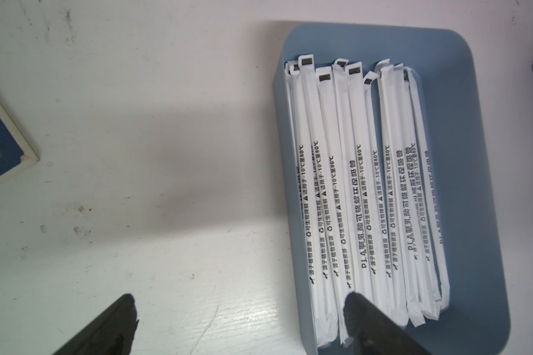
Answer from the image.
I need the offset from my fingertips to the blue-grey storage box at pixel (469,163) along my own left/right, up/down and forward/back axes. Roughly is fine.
right: 21 centimeters / up: 1 centimeter / forward: 13 centimeters
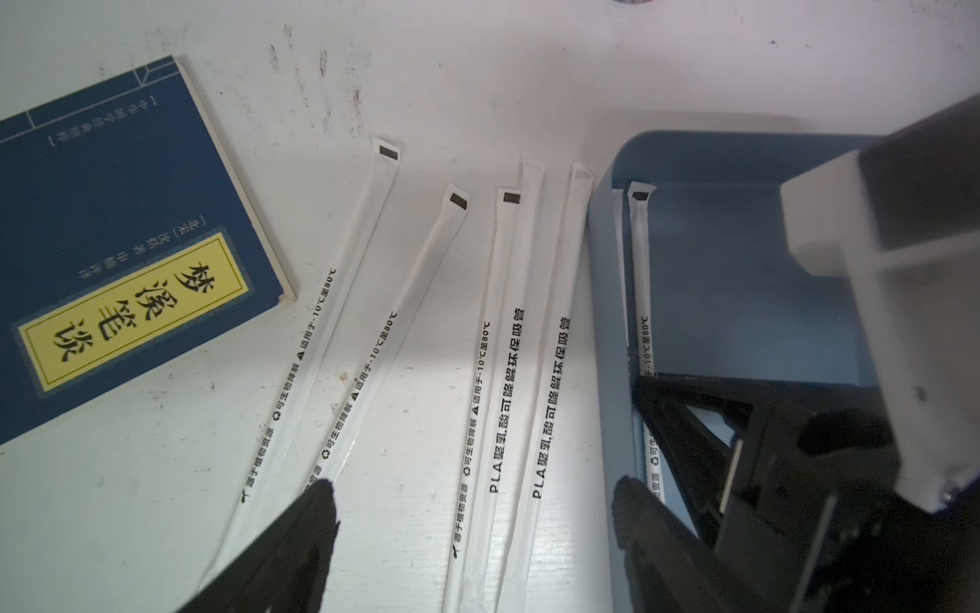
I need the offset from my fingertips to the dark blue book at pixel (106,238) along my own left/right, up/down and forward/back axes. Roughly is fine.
left: 18 centimeters / up: 4 centimeters / forward: 9 centimeters
